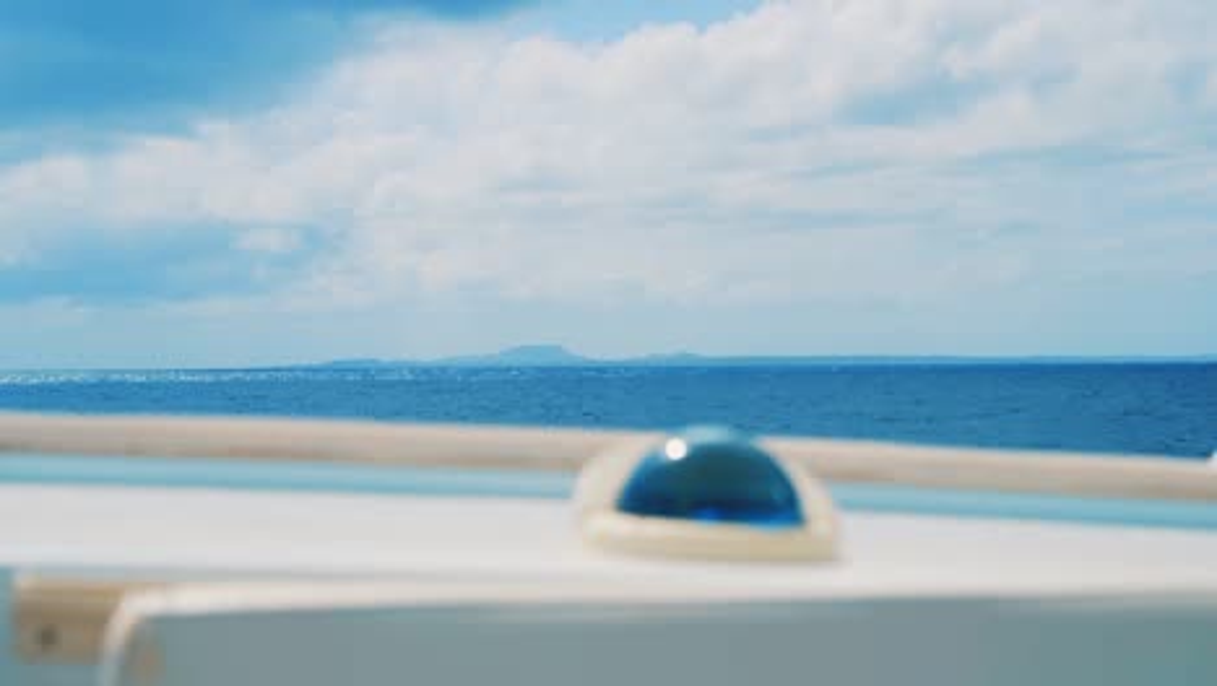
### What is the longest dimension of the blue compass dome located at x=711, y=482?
0.3 feet

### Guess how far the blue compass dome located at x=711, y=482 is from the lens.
4.0 feet

